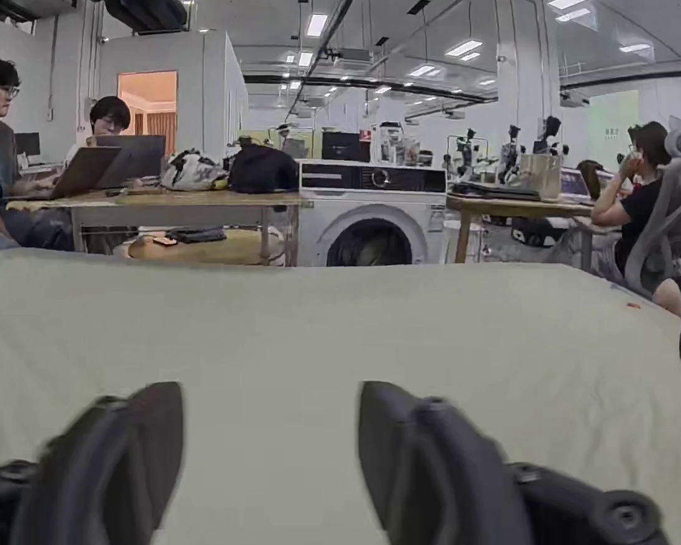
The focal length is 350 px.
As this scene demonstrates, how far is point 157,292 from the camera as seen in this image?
694mm

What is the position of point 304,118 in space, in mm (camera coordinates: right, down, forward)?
(-719, -3418, 7361)

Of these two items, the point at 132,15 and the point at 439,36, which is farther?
the point at 439,36

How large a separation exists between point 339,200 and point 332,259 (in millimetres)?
228

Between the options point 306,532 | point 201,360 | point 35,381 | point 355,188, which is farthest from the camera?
point 355,188

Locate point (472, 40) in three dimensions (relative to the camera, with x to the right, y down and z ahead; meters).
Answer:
(2.969, -4.559, 5.990)

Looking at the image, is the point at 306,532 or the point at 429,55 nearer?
the point at 306,532

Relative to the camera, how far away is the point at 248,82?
6.937 metres

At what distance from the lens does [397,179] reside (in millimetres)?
1275

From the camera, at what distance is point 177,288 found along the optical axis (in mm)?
732

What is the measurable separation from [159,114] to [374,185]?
5.538 meters

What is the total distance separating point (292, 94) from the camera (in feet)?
23.805

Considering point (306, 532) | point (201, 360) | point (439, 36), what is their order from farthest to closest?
point (439, 36) → point (201, 360) → point (306, 532)

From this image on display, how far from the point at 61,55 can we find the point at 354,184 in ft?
18.956

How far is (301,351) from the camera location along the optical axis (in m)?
0.548

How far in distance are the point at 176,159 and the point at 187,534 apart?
116.3 cm

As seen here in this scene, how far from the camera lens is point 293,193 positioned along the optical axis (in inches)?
47.05

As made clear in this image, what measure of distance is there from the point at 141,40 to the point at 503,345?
21.548ft

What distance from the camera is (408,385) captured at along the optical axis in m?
0.480

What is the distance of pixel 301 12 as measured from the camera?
6.835 metres

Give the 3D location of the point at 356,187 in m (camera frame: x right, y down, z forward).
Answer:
(0.063, -0.301, 1.248)

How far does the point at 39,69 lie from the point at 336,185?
5.804 metres
